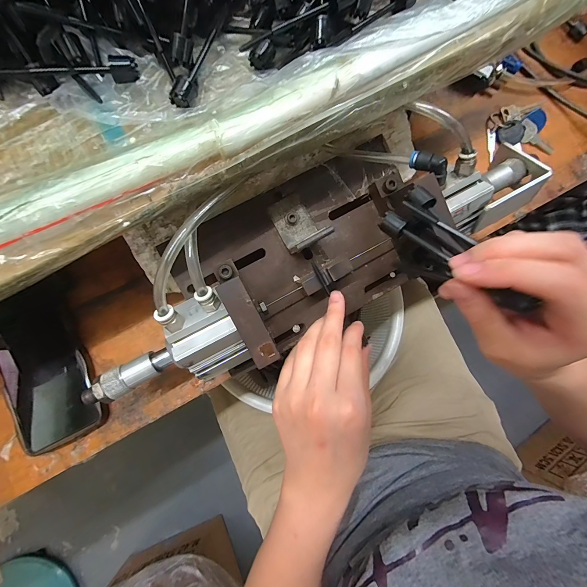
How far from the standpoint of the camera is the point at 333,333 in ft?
0.71

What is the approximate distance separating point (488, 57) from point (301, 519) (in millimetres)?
386

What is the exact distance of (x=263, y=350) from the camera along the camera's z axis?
218mm

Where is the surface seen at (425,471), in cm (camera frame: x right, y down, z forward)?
(15.5, 20.9, 34.0)

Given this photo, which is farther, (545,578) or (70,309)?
(70,309)

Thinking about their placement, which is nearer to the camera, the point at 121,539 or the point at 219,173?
the point at 219,173

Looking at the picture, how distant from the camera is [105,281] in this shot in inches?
12.64

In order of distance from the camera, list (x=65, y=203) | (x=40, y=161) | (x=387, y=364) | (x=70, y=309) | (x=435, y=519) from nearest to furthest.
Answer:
(x=65, y=203) → (x=40, y=161) → (x=435, y=519) → (x=70, y=309) → (x=387, y=364)

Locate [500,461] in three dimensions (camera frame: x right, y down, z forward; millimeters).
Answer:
(274, 221, 382)

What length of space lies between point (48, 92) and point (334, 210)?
233 mm

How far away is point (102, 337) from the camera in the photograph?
0.31m

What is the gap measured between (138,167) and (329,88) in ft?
0.44

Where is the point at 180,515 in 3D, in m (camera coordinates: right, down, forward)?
(-0.373, 0.737, 0.961)

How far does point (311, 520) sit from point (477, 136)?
45.0 centimetres

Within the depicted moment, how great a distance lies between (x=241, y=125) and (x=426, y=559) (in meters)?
0.34

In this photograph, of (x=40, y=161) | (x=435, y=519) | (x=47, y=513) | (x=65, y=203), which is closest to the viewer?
(x=65, y=203)

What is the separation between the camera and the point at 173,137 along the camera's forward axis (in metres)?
0.18

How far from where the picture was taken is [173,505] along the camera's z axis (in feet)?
3.17

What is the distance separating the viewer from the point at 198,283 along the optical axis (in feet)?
0.70

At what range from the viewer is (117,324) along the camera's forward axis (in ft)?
1.03

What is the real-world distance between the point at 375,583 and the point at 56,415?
12.30 inches

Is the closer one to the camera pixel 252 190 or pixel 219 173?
pixel 219 173

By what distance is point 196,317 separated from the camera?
225 millimetres
